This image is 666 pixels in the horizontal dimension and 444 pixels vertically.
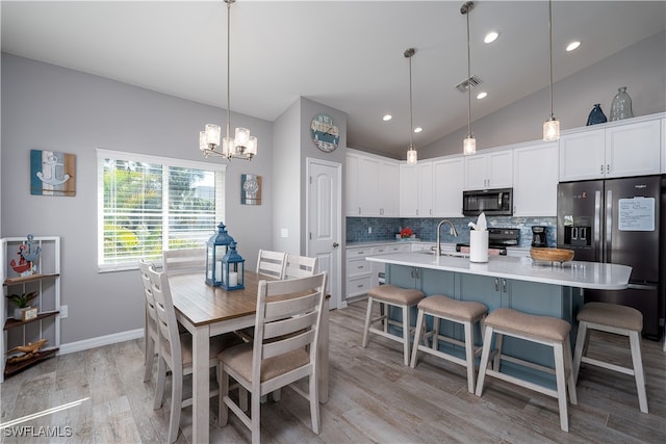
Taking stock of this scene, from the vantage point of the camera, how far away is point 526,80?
13.6 feet

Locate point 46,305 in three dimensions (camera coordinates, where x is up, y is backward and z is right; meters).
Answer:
(-0.78, -2.65, -2.67)

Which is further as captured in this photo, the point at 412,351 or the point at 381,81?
the point at 381,81

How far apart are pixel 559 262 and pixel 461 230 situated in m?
2.87

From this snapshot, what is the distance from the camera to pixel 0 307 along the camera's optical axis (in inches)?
86.8

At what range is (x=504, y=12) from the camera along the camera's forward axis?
2.89 metres

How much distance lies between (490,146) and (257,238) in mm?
4175

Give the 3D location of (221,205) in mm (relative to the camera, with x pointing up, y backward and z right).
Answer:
(219, -3742, -1471)

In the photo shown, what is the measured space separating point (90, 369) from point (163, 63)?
9.49 ft

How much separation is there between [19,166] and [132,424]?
242 cm

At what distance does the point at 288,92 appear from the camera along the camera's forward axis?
3570mm

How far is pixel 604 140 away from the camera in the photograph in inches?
135

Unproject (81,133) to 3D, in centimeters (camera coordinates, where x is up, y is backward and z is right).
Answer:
(86, -278, -246)

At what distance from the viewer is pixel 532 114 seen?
4492mm

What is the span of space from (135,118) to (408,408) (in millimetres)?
3746

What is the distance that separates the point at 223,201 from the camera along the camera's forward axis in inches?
147

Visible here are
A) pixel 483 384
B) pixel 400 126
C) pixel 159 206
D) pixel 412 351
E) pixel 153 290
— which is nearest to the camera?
pixel 153 290

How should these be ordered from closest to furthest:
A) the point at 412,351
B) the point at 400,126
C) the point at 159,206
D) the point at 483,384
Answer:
1. the point at 483,384
2. the point at 412,351
3. the point at 159,206
4. the point at 400,126

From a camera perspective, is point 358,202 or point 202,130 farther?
point 358,202

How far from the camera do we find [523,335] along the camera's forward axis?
1833mm

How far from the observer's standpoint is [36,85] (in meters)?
2.59

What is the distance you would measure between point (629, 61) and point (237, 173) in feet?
17.5

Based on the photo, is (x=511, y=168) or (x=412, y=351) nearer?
(x=412, y=351)
